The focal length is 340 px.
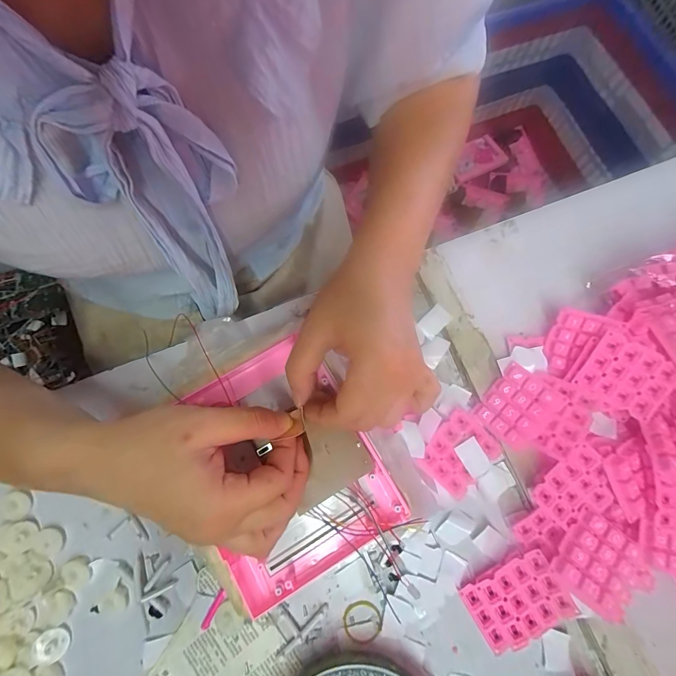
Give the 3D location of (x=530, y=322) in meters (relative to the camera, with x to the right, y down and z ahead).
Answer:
(0.181, -0.015, 0.321)

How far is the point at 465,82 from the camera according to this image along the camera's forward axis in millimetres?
279

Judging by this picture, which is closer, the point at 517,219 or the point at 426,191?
the point at 426,191

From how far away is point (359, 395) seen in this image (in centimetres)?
21.1

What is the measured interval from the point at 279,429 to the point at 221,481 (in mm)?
49

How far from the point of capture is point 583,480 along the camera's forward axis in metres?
0.264

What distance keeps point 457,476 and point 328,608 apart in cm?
14.8

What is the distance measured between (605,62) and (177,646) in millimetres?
1336

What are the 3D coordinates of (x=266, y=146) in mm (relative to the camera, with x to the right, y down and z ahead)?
(-45, -120, 213)

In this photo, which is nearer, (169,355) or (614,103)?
(169,355)

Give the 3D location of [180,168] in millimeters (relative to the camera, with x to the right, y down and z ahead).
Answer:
(-89, -96, 194)

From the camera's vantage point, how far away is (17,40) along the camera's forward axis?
137mm

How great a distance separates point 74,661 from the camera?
26.4 cm

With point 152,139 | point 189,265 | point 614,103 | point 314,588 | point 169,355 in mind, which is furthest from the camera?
point 614,103

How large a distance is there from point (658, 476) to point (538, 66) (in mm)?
1186

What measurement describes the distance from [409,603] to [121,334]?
37.6 cm

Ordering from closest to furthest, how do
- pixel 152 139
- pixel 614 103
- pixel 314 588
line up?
pixel 152 139 → pixel 314 588 → pixel 614 103

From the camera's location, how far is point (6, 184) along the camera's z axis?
0.587 feet

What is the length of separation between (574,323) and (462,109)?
20.2 centimetres

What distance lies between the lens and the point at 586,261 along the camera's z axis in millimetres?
342

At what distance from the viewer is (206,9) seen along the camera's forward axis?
15.4cm

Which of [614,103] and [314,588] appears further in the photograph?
[614,103]

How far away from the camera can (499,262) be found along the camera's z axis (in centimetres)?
33.5
